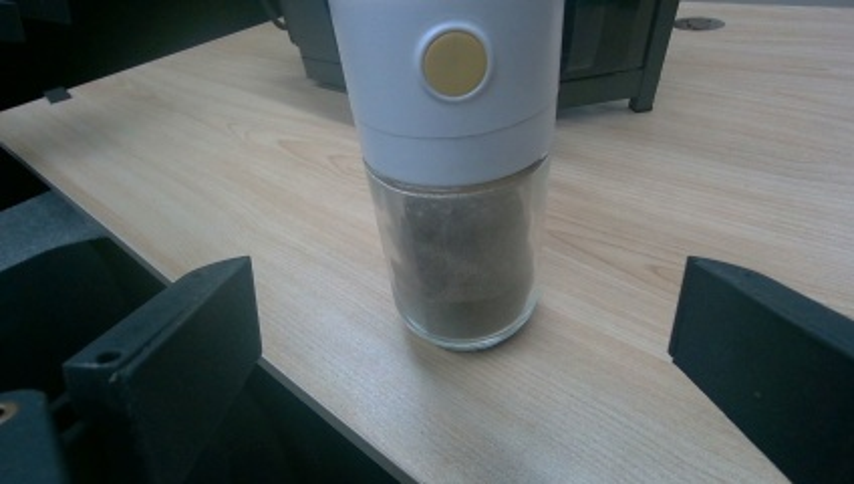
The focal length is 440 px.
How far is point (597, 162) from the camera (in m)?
0.262
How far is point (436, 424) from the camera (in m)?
0.147
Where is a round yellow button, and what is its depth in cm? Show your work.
Pixel: (454, 55)
Edges: (455, 31), (455, 95)
Size in pixels = 95 - 31 = 64 px
True size ≈ 1.3 cm
Distance from the camera = focal length · true size / size in pixels = 440 · 1.3 / 64 = 8.9 cm
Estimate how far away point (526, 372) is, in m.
0.159
